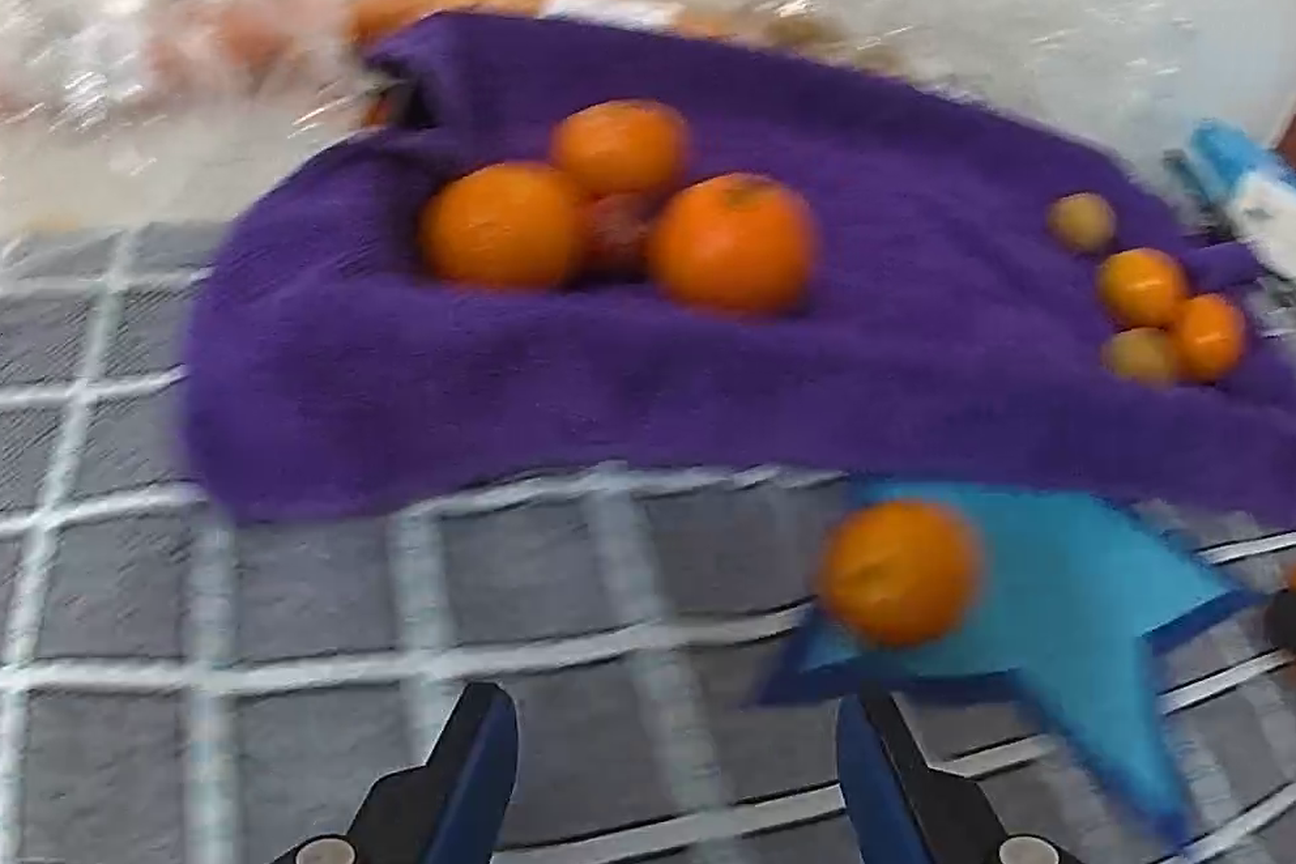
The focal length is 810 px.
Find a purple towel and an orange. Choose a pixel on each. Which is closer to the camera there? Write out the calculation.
Purple towel: at (891, 166), depth ~ 32.3 cm
Orange: at (899, 573), depth ~ 15.2 cm
Compare the depths: 15.2 < 32.3
Answer: orange
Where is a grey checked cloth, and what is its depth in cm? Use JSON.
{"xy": [56, 596], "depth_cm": 12.5}
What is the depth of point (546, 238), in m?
0.192
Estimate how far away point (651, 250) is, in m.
0.211
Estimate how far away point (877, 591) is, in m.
0.152
